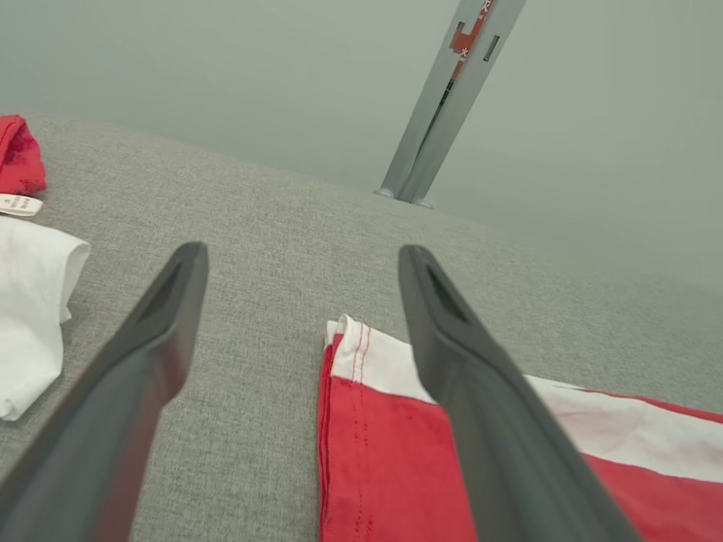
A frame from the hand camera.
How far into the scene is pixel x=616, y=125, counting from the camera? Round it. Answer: Around 0.73 m
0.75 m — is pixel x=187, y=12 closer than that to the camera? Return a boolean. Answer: True
